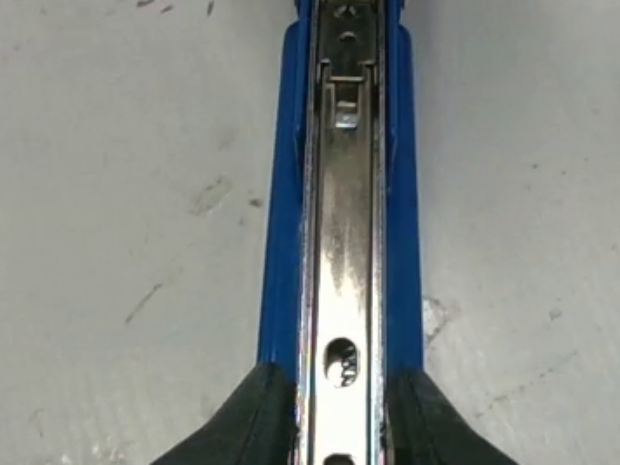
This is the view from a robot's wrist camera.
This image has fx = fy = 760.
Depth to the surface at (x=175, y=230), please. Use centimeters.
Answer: 18.1 cm
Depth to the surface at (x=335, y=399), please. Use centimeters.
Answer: 13.2 cm
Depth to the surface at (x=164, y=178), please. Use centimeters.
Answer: 18.7 cm
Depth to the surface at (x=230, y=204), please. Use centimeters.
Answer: 18.3 cm
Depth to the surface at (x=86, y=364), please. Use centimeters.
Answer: 16.9 cm
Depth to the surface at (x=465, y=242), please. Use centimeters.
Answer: 17.3 cm
